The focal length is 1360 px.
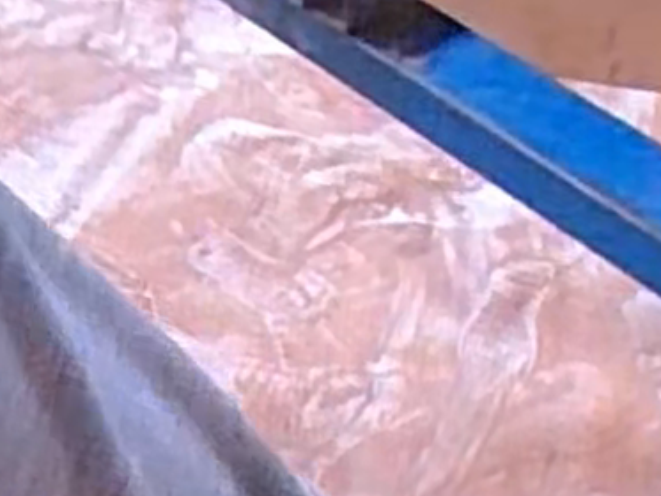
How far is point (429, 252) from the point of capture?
5.826 ft

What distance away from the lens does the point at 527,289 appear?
1.712 m

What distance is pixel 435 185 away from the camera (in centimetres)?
184.4

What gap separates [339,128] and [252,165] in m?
0.157

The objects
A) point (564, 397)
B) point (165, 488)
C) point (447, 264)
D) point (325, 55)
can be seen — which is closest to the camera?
point (165, 488)

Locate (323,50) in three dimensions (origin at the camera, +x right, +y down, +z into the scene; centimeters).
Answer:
(-0.5, -11.8, 83.3)

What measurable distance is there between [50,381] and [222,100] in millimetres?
1751

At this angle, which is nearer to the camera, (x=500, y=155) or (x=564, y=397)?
(x=500, y=155)

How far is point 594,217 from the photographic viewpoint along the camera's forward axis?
73.0cm

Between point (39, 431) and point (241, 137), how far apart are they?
1.665 m

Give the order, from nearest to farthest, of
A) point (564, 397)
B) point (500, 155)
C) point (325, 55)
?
point (500, 155), point (325, 55), point (564, 397)

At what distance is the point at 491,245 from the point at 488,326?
12.0 cm

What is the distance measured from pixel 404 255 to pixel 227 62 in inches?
17.30

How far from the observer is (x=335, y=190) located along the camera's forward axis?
1.797 m

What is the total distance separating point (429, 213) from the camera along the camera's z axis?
1810mm

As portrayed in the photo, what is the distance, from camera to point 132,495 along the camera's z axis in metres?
0.217

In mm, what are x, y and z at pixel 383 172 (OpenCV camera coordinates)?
(71, -100, 1850)

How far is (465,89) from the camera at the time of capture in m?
0.783

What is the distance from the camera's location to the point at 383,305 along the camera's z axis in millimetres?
1637

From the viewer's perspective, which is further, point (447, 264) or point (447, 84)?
point (447, 264)

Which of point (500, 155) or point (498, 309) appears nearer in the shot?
point (500, 155)

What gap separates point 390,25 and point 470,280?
3.074 feet

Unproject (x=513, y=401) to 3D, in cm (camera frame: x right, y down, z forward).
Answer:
(21.3, 17.9, 158.3)
